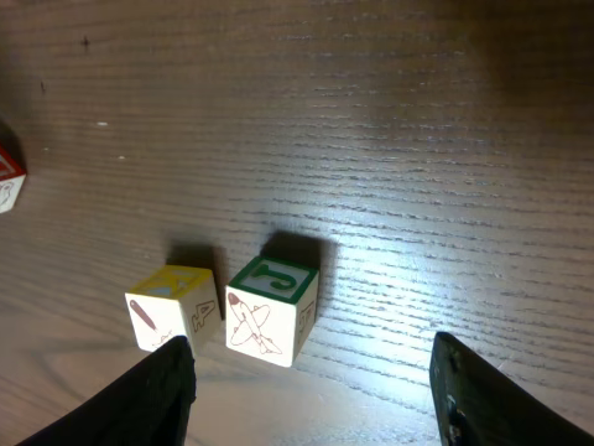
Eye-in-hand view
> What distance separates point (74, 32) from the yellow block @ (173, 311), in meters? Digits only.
0.130
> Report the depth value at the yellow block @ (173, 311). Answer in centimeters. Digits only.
17.2
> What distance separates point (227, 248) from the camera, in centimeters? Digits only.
18.6
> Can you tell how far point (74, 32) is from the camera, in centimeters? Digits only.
17.7
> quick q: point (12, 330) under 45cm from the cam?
yes
